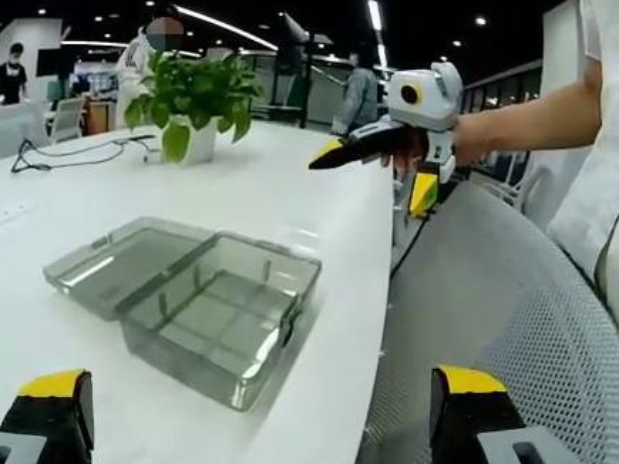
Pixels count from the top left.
Determine whether pixel (475, 322) or pixel (117, 440) is closer to the camera.
Answer:
Pixel (117, 440)
What distance separates pixel (137, 215) from the camera?
Answer:
40.4 cm
Which would the camera see as farther away: pixel (248, 346) or pixel (194, 402)?
Answer:
Pixel (248, 346)
Pixel (458, 56) and pixel (71, 409): which one is nearer to the camera?
Answer:
Pixel (71, 409)
